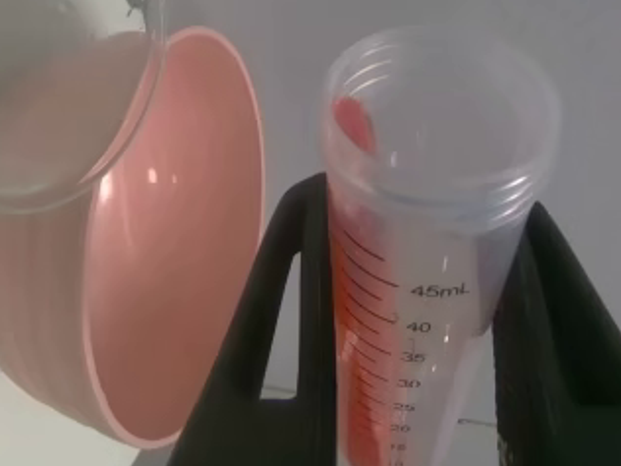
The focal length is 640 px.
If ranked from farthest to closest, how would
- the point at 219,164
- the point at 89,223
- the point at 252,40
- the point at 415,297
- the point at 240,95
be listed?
the point at 252,40 > the point at 219,164 > the point at 240,95 > the point at 89,223 > the point at 415,297

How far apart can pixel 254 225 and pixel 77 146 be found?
135 mm

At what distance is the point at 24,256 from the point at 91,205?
2.6cm

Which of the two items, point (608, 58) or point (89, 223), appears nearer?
point (89, 223)

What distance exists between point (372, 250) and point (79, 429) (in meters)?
0.258

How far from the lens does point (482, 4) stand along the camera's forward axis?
0.282 meters

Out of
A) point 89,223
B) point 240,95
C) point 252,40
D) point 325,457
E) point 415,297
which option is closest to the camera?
point 325,457

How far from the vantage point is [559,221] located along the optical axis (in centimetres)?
32.8

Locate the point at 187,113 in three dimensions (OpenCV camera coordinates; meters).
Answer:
(-0.051, -0.050, 0.272)

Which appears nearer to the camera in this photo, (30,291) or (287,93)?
(30,291)

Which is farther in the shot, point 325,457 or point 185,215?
point 185,215

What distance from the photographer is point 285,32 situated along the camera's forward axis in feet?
1.013

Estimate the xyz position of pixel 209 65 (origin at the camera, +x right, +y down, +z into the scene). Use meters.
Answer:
(-0.039, -0.065, 0.251)

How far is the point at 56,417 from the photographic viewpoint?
0.294m

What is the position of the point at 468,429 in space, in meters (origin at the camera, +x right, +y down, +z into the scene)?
(0.106, 0.131, 0.420)

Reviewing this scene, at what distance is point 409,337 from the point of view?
112mm

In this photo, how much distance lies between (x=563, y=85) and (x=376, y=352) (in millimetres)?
224

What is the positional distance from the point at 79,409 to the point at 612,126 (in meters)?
0.259

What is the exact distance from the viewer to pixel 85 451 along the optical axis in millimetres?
321

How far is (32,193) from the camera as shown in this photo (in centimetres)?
17.5

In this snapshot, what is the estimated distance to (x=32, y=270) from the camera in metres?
0.175

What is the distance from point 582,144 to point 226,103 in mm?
172

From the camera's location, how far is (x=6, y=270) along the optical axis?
0.591 ft
